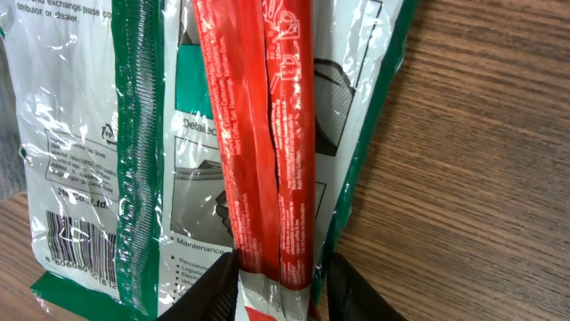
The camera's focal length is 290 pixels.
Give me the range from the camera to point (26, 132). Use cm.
11.5 cm

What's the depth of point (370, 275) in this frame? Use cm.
10.1 cm

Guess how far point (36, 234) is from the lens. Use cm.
13.3 cm

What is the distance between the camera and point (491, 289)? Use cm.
8.9 cm

